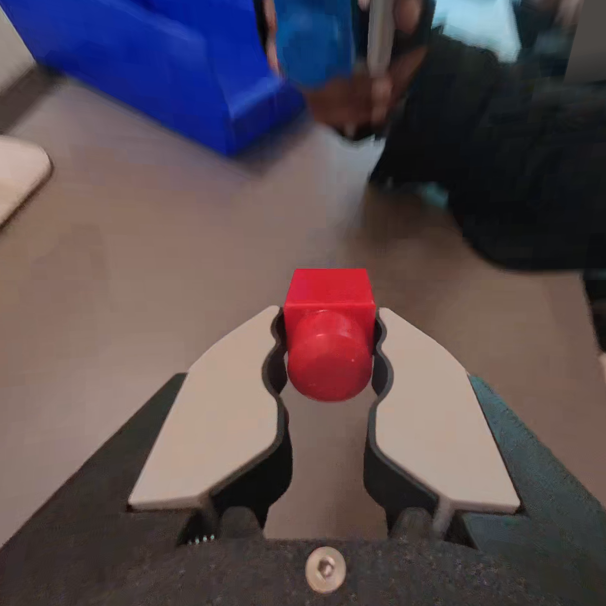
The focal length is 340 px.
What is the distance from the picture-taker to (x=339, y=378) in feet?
0.33

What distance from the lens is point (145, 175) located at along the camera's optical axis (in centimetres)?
34.4

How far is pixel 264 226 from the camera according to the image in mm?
320

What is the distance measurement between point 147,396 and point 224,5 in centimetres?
48.6

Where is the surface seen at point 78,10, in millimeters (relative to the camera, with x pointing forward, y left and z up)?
(328, 185, 241)

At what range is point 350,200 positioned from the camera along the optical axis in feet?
1.14

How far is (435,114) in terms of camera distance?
28.6 centimetres

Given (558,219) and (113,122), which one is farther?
(113,122)

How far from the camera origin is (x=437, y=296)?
0.29 metres

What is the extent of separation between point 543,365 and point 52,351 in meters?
0.37

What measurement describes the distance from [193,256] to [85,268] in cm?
8.0

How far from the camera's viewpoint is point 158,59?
31.4cm

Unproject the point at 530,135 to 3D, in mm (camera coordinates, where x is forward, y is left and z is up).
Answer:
(281, -191, 138)

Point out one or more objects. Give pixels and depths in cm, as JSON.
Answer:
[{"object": "small red one-stud plastic block", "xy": [327, 305], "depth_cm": 11.2}]

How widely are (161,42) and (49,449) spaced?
0.31 meters

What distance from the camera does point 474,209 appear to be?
12.83 inches

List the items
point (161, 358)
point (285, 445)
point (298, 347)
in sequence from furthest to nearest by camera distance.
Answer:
point (161, 358) → point (298, 347) → point (285, 445)

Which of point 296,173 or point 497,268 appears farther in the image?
point 296,173
